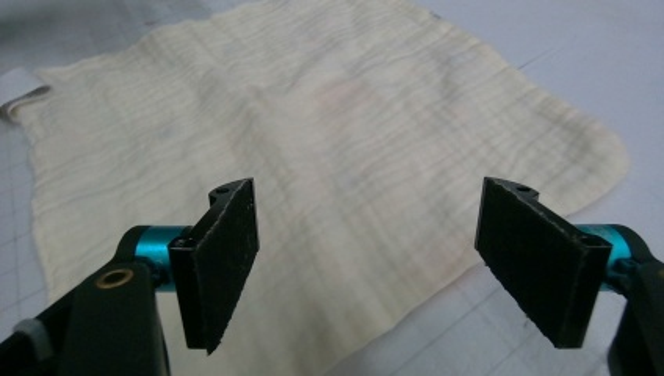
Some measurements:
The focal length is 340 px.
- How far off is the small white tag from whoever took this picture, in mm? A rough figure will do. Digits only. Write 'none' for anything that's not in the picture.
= 255
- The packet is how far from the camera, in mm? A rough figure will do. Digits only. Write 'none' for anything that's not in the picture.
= none
